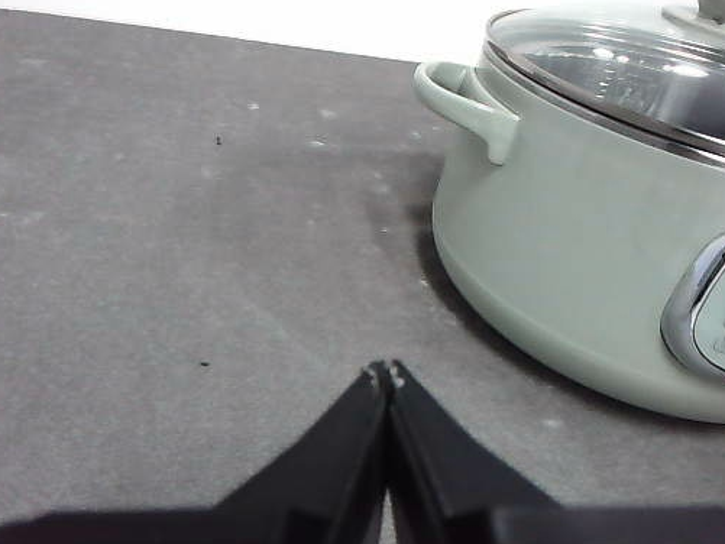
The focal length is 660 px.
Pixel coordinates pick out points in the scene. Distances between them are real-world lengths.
Please compute the straight-line distance between pixel (243, 112) and pixel (604, 405).
roughly 38.3 cm
How far is pixel (604, 405) from me, looking through this camera?
32.3 cm or so.
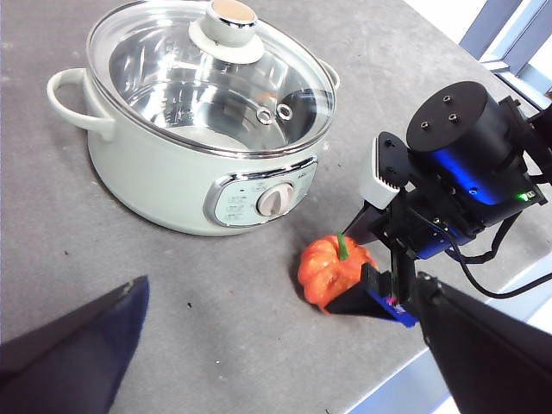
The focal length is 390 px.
Please compute the straight-line distance between pixel (341, 122) and pixel (417, 68).
roughly 32.7 cm
How far is pixel (434, 297) from me, looking through this camera?
11.7 cm or so.
